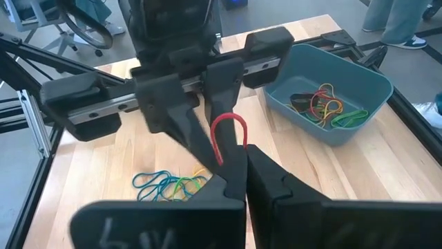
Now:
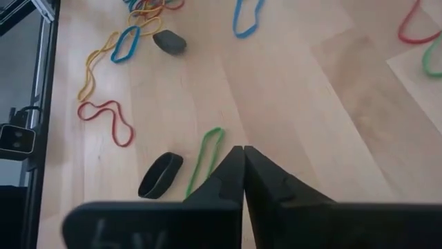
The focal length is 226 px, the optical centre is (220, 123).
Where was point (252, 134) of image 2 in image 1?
out of view
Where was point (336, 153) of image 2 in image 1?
out of view
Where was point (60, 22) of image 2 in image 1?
[54, 164]
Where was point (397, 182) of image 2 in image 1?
out of view
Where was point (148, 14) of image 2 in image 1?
hidden
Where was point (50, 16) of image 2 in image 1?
[45, 152]
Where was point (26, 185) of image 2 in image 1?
out of view
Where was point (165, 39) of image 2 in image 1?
out of view
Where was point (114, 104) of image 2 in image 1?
out of view
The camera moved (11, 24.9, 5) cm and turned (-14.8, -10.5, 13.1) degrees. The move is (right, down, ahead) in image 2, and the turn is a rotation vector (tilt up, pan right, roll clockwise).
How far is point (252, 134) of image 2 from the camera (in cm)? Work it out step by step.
Match in image 1: out of view, so can't triangulate
Estimated depth ≈ 22.7 cm
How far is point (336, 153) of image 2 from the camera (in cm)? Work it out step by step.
Match in image 1: out of view, so can't triangulate
Estimated depth ≈ 18.9 cm
